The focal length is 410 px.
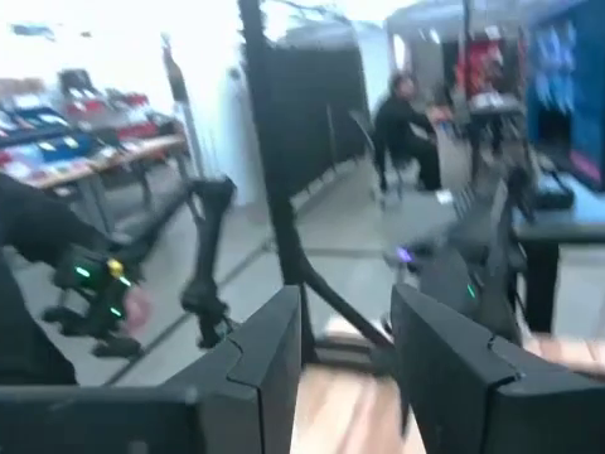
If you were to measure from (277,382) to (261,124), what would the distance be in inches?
26.17

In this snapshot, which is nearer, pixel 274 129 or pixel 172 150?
pixel 274 129

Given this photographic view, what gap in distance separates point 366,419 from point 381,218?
11.441 feet

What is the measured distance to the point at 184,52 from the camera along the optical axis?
4229 millimetres

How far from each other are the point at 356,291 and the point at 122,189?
98.24 inches

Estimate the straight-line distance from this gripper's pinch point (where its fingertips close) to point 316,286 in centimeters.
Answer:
69.3

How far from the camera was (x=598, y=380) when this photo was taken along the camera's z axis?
0.691 metres

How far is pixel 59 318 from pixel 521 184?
0.853 m

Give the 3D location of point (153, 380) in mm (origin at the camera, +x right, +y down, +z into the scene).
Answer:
(-839, 861, 2298)

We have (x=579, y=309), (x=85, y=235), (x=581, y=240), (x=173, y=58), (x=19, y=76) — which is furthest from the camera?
(x=173, y=58)

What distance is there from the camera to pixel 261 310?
87 millimetres

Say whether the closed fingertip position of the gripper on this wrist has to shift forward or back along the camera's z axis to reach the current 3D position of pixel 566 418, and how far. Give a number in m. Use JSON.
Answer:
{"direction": "back", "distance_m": 0.065}

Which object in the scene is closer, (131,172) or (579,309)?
(579,309)

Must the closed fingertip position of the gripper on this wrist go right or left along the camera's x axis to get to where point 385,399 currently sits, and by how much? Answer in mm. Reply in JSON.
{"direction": "right", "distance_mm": 141}

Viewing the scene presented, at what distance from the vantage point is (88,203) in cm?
354.0

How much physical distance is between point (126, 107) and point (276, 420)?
179.78 inches

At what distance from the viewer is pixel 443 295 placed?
459mm

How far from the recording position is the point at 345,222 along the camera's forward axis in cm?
418.3

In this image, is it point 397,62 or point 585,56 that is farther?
point 397,62

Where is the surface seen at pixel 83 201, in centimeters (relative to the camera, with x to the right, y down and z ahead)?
(-186.5, -22.1, 350.8)

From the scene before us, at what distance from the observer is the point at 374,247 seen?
11.469 feet

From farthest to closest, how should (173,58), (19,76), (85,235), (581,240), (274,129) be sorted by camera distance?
(173,58) > (19,76) > (581,240) > (85,235) > (274,129)

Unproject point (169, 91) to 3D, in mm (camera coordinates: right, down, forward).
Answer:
(-1395, -1423, 4320)

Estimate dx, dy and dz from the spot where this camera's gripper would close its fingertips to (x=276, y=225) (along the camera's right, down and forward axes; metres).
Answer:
(-0.060, -0.023, 0.658)

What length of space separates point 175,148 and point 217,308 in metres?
3.732

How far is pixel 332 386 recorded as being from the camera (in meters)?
0.802

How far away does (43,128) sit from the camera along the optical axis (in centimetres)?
358.0
